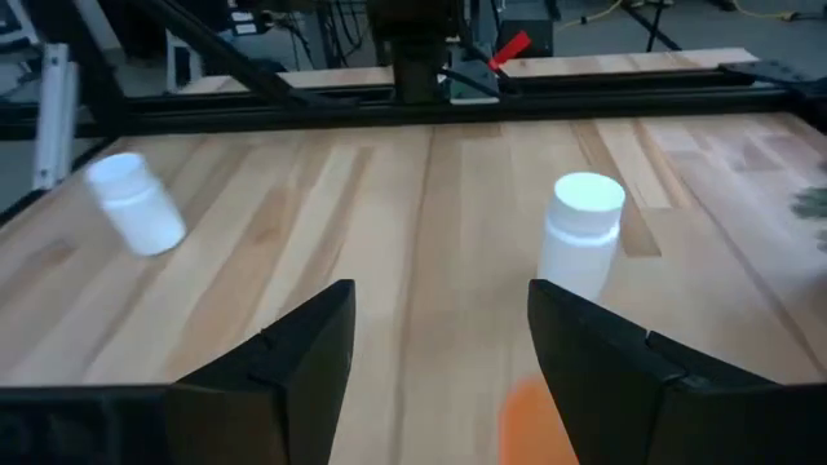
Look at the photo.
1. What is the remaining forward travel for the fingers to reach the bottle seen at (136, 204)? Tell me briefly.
191 mm or so.
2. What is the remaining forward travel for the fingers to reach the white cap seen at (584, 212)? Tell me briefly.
106 mm or so.
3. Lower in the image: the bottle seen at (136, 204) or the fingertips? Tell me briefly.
The fingertips are lower in the image.
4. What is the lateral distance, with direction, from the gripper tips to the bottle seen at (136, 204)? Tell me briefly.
Should be 208 mm left.
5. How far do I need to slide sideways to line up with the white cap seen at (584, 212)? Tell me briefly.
Best guess: 78 mm right.
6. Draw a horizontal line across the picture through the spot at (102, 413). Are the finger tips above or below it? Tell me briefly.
In the picture, the finger tips are above the spot at (102, 413).
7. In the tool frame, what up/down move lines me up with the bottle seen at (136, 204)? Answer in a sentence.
Move 32 mm down.
